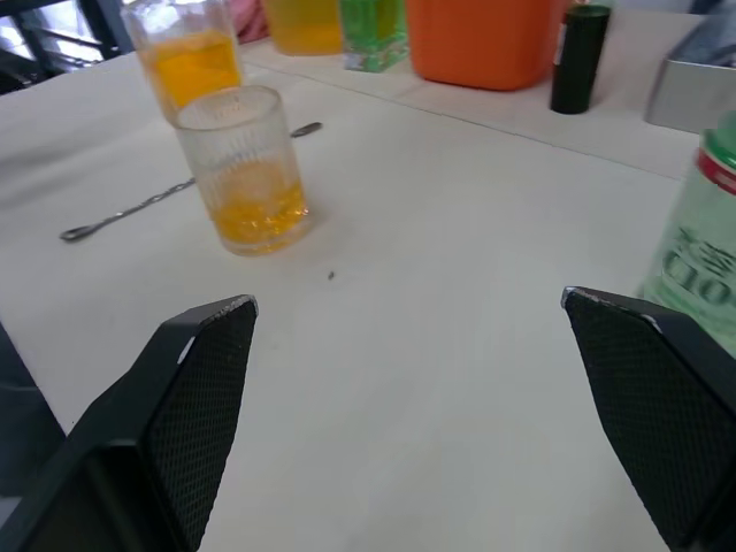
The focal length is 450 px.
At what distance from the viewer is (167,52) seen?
1.417 feet

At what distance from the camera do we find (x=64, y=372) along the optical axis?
0.25m

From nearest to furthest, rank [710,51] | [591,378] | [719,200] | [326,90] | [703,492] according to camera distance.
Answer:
1. [703,492]
2. [591,378]
3. [719,200]
4. [710,51]
5. [326,90]

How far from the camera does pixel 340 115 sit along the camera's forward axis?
0.47 metres

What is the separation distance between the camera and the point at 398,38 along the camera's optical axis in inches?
22.14

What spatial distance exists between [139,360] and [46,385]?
235mm

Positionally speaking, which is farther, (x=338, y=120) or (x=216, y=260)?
(x=338, y=120)

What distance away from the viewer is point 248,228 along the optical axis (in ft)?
0.98

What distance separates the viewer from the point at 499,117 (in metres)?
0.42

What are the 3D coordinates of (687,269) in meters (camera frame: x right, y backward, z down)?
(0.135, -0.187, -0.001)

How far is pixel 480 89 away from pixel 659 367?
0.47m

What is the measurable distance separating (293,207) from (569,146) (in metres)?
0.23

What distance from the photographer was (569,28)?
1.216 ft

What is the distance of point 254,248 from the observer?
0.31 metres

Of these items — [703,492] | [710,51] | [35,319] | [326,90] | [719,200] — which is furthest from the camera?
[326,90]

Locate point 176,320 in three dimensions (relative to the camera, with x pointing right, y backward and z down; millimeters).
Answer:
(-33, -78, 8)

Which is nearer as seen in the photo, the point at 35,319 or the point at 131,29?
the point at 35,319

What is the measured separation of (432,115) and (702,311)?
1.049 ft

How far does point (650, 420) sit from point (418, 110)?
16.85 inches

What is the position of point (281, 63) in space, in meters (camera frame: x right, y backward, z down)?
(-0.118, -0.620, -0.287)

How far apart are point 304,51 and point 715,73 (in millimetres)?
473

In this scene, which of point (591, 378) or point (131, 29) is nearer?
point (591, 378)

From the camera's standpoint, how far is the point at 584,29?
0.37 meters
